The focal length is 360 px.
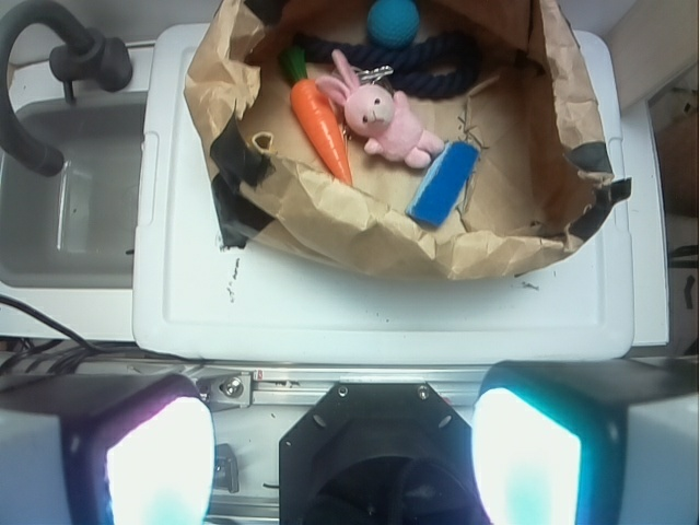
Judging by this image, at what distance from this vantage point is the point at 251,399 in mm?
281

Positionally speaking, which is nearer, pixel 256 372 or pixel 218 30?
pixel 218 30

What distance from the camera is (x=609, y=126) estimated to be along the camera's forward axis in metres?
0.284

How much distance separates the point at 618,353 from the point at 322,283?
243mm

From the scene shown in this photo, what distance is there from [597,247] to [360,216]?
0.743ft

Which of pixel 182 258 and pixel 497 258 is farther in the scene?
pixel 182 258

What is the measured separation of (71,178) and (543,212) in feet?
1.327

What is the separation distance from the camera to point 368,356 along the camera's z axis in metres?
0.276

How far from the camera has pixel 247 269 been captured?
288 millimetres

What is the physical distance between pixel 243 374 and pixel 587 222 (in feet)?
0.821

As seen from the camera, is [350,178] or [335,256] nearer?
[335,256]

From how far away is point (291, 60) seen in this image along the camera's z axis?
0.282m

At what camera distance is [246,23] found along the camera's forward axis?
208mm

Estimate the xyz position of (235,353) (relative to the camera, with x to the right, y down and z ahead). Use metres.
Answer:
(-0.076, 0.067, 0.281)

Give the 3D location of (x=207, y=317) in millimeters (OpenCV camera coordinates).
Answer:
(-100, 40, 285)

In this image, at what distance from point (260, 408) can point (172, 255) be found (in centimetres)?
14.3

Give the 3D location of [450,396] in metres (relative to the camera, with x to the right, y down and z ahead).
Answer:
(0.090, 0.099, 0.274)

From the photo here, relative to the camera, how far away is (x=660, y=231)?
27.9cm

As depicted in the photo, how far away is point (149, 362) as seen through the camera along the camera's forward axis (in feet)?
0.966

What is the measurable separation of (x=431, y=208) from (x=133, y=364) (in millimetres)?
272

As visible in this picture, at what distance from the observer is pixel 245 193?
0.193 meters
